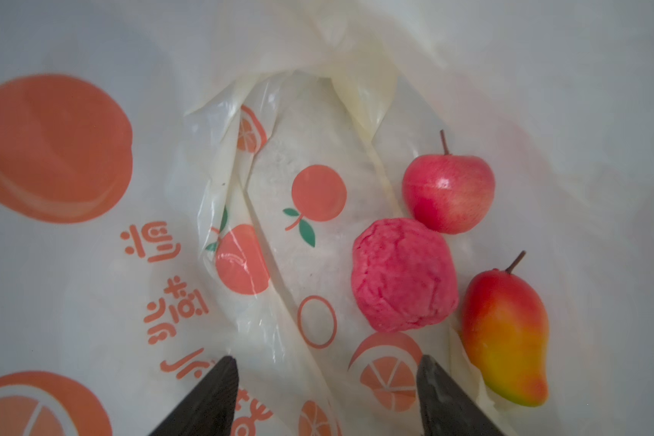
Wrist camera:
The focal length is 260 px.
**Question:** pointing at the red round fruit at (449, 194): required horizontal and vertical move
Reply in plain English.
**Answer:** Shift 3.7 inches right and 0.7 inches up.

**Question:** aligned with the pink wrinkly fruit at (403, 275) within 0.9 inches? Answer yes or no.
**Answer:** No

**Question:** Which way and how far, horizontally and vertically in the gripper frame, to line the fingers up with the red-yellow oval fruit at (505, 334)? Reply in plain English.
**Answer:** Move 5.1 inches right and 2.5 inches down.

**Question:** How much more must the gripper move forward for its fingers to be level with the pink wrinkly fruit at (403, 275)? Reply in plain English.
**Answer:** Around 2.2 inches forward.

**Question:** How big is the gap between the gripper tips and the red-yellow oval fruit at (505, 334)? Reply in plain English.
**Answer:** Estimated at 6.2 inches.

